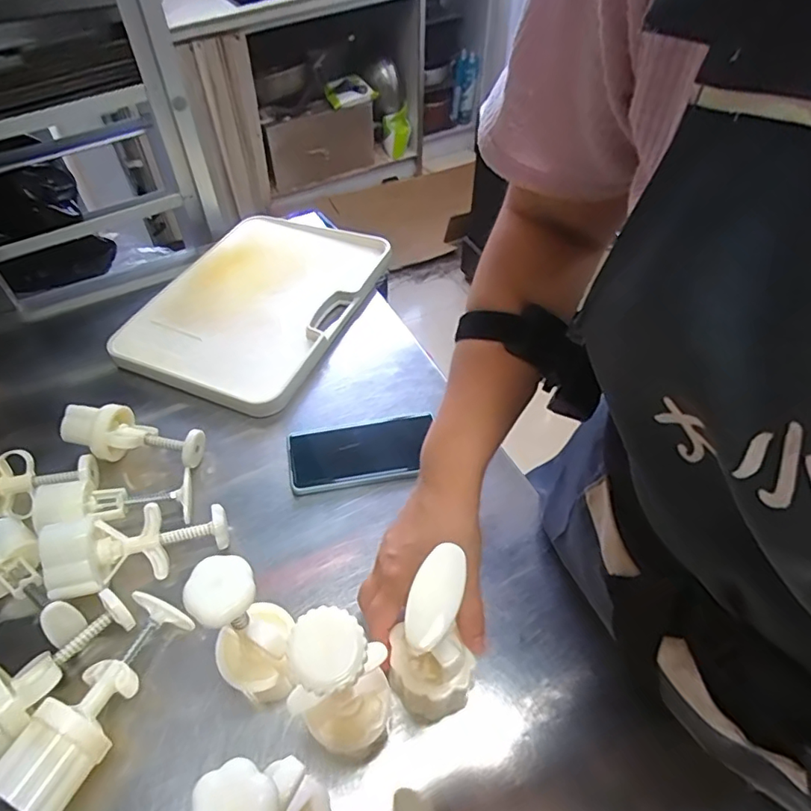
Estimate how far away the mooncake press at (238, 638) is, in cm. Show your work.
Opposite edges: (207, 557), (284, 698)
Actual size ≈ 11.3 cm
Size in the image = √((284 − 207)² + (698 − 557)²) = 161 px
Focal length ≈ 530 px
Distance from the camera = focal length × actual size / size in the image = 530 × 11.3 / 161 = 37.2 cm
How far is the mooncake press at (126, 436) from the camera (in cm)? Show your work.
Opposite edges: (59, 428), (205, 440)
Actual size ≈ 16.1 cm
Size in the image = √((205 − 59)² + (440 − 428)²) = 146 px
Distance from the camera = focal length × actual size / size in the image = 530 × 16.1 / 146 = 58.4 cm
